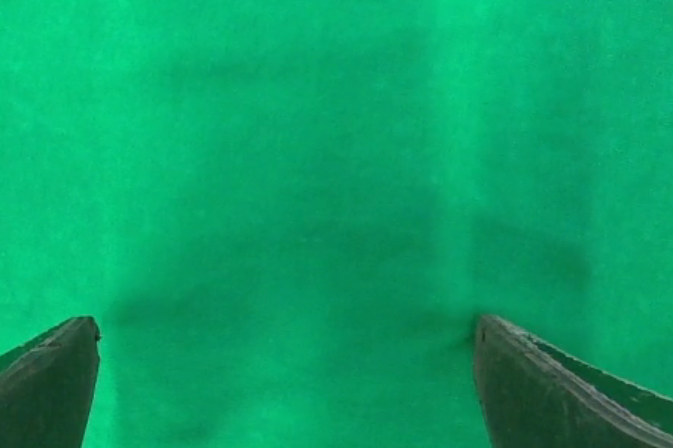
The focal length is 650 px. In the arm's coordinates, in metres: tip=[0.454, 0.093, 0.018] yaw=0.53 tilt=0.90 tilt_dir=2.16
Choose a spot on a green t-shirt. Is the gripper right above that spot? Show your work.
Green t-shirt: at (280, 128)
Spot straight below the gripper: (293, 320)
Error right in the image ≈ -0.003 m
Error up in the image ≈ 0.053 m
Image right, in the arm's axes = (cos(yaw), sin(yaw)) = (cos(0.53), sin(0.53)) = (0.863, 0.506)
Image up, in the arm's axes = (-sin(yaw), cos(yaw)) = (-0.506, 0.863)
Move = error right · image right + error up · image up = -0.003 · (0.863, 0.506) + 0.053 · (-0.506, 0.863) = (-0.029, 0.044) m
New position = tip + move = (0.454, 0.093) + (-0.029, 0.044) = (0.425, 0.137) m
Distance to move = √((-0.029)² + 0.044²) = 0.053 m
Lined up (within 0.02 m)? 0.053 ≥ 0.02, so no
